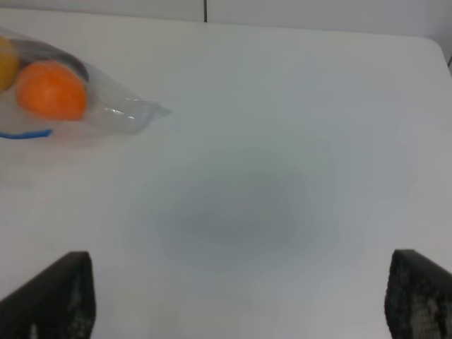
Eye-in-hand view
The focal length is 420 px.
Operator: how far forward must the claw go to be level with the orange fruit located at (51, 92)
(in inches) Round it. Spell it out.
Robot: Fifteen inches
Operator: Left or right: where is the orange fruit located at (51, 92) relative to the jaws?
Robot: Left
